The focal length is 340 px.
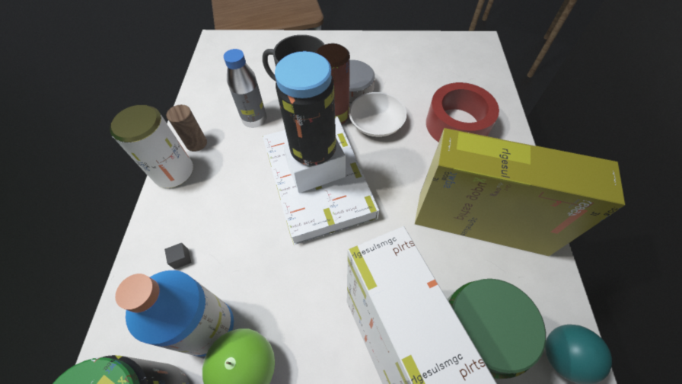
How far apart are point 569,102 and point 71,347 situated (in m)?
1.70

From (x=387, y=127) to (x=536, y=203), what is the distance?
0.28 meters

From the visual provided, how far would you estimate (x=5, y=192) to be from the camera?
4.950 ft

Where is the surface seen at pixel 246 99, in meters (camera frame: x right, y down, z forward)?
(-0.153, -0.149, 0.546)

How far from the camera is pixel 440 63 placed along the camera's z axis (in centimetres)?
68.6

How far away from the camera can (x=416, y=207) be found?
51.7 centimetres

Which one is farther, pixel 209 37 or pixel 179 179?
pixel 209 37

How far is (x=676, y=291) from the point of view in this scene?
1.728 feet

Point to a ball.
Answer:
(578, 354)

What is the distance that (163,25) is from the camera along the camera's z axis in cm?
212.9

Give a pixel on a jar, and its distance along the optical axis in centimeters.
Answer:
(501, 325), 31.0 centimeters

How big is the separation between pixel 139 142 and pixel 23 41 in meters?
2.48

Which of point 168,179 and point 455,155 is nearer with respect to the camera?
point 455,155

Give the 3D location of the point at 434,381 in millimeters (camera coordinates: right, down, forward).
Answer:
(64, 130, 232)

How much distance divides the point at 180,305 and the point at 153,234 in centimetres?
22.9

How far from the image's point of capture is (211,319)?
14.31 inches

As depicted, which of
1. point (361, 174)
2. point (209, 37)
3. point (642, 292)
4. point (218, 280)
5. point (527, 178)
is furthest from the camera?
point (209, 37)

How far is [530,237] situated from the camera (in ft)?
1.46

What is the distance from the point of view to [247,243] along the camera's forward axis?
1.609 feet
